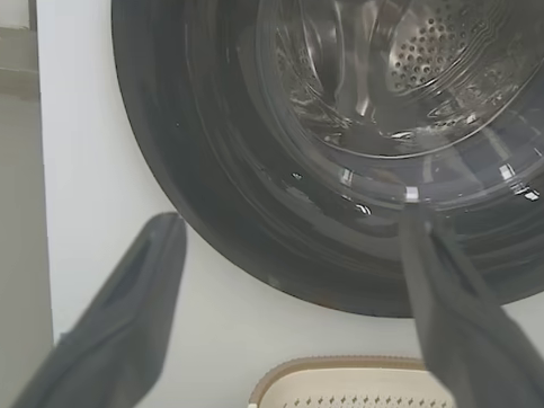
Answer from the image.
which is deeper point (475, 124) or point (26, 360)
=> Point (26, 360) lies farther out.
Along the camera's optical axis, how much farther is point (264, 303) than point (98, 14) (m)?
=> 0.162 metres farther.
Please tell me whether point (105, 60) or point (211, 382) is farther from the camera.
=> Point (211, 382).
